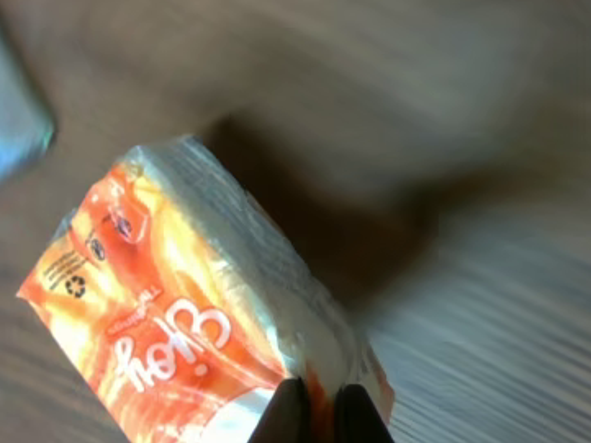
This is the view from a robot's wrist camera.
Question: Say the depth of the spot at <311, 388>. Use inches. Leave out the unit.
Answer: 3

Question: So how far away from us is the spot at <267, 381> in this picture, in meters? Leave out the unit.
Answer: 0.09

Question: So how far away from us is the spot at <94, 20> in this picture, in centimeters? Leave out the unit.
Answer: 13

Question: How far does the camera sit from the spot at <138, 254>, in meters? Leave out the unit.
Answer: 0.10

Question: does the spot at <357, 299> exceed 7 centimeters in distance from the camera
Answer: yes

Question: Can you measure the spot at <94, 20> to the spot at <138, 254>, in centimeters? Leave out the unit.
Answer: 7

